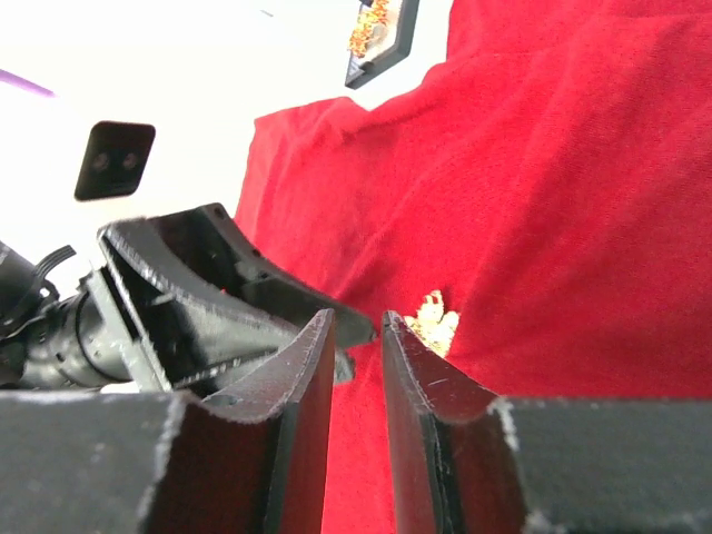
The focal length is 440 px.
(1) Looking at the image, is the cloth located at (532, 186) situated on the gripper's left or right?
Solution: Right
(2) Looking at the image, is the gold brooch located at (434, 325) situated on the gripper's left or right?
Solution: Right
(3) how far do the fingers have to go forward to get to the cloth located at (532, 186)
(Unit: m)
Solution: Roughly 0.042 meters
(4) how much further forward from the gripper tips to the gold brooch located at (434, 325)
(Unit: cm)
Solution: Roughly 2.1 centimeters
